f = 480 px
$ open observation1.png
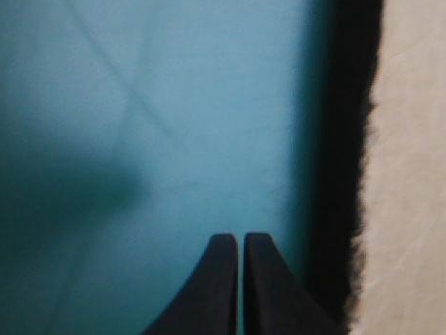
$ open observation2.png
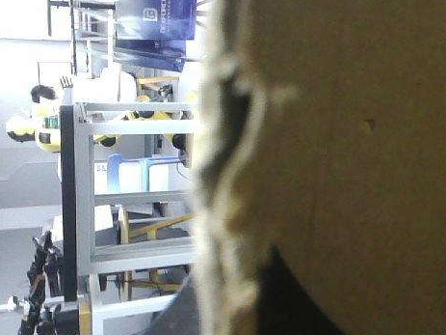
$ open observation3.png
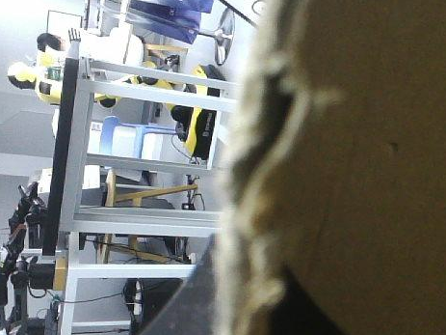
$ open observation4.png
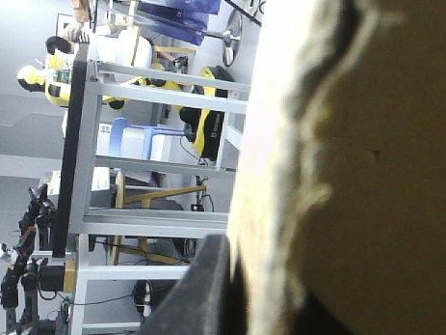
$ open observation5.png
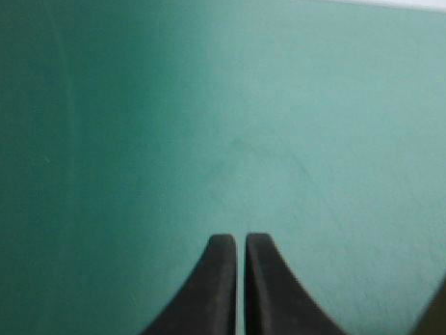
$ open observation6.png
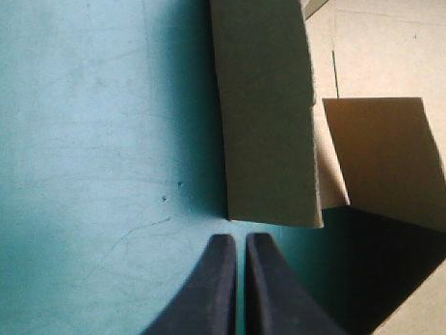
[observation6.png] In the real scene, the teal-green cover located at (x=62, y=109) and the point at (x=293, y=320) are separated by 228 millimeters, point to point.
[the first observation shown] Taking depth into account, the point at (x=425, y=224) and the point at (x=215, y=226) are 111 millimeters apart.
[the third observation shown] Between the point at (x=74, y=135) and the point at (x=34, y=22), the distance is 3199 millimeters.
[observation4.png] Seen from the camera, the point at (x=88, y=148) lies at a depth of 1879 millimeters.
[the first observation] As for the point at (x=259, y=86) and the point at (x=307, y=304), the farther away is the point at (x=259, y=86).
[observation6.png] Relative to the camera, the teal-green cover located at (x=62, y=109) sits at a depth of 274 millimeters.
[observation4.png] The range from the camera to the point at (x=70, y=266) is 1968 millimeters.
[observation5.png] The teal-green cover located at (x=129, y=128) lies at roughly 444 millimeters from the camera.
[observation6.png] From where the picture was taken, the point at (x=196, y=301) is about 86 millimeters away.
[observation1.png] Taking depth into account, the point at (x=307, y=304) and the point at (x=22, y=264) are 97 millimeters apart.
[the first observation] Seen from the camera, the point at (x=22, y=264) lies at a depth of 147 millimeters.
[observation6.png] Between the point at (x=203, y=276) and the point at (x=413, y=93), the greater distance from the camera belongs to the point at (x=413, y=93).
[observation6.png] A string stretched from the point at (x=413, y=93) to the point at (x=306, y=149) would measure 202 millimeters.
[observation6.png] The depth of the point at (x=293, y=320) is 79 millimeters.
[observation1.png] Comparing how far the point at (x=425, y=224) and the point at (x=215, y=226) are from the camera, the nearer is the point at (x=215, y=226).
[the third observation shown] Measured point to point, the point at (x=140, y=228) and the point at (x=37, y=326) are 625 millimeters apart.
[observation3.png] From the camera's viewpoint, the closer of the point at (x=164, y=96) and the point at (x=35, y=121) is the point at (x=164, y=96).
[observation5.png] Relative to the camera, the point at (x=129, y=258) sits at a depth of 394 millimeters.
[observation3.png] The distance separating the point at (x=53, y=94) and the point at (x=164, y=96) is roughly 1524 millimeters.
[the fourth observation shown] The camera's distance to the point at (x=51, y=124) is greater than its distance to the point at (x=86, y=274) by 3013 millimeters.
